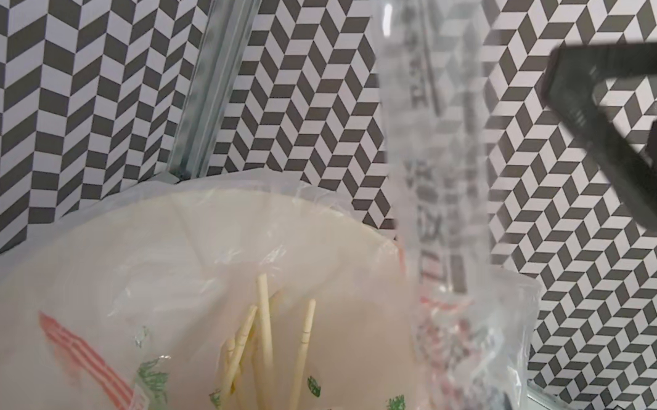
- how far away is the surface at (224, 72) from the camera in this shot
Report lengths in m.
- 0.535 metres
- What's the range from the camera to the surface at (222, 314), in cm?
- 28.1 centimetres
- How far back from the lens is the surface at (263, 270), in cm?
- 28.7 centimetres
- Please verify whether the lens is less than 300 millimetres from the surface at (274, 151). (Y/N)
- N
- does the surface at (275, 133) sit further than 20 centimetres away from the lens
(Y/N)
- Y
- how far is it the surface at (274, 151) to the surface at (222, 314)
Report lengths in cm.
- 32.7 centimetres
